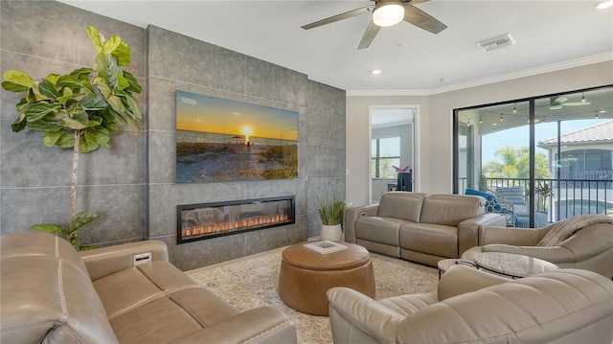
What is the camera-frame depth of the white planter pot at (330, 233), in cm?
426.2
